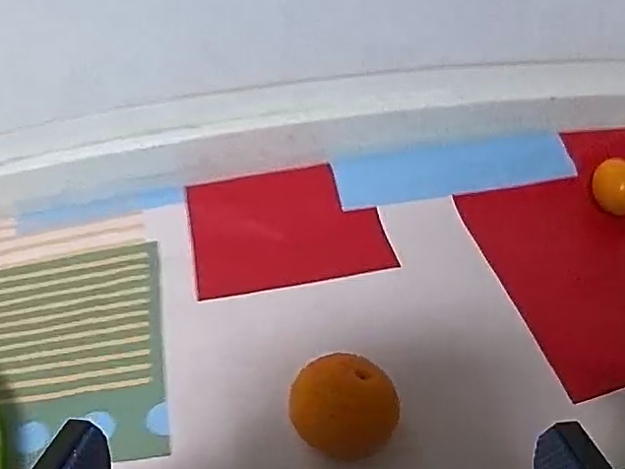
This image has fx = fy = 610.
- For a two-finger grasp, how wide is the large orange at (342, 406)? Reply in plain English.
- That'd be about 43 mm.
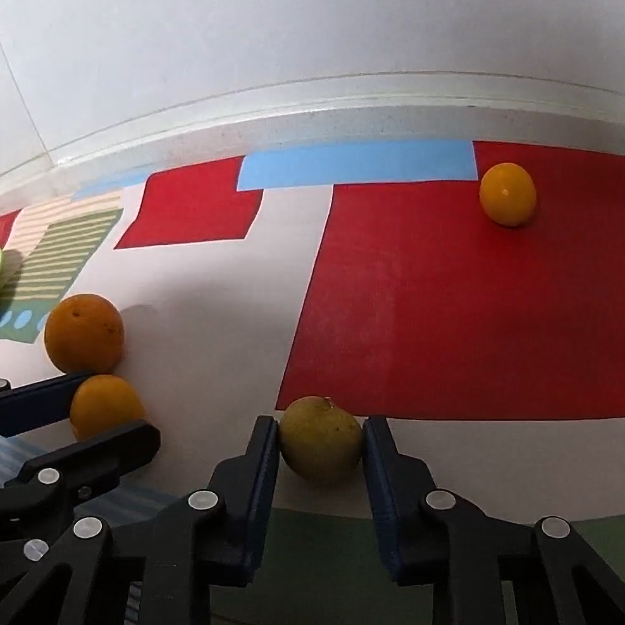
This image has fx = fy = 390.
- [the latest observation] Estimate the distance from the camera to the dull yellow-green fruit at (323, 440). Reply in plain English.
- It's about 107 mm away.
